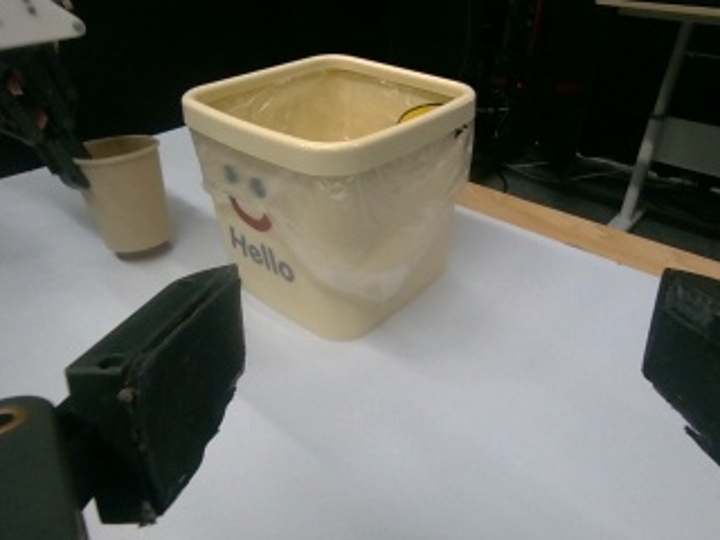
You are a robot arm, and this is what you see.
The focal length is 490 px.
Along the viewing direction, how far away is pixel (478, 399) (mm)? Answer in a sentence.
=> Measured from the camera, pixel (478, 399) is 305 millimeters away.
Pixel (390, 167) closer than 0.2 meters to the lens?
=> No.
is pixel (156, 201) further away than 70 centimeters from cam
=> No.
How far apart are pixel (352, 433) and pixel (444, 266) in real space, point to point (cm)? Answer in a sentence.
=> A string stretched from pixel (352, 433) to pixel (444, 266) would measure 17.2 centimeters.
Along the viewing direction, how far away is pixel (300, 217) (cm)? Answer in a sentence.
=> Pixel (300, 217) lies at roughly 28.9 centimeters from the camera.
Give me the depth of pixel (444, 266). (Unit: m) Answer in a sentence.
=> The distance between the lens and pixel (444, 266) is 0.407 meters.
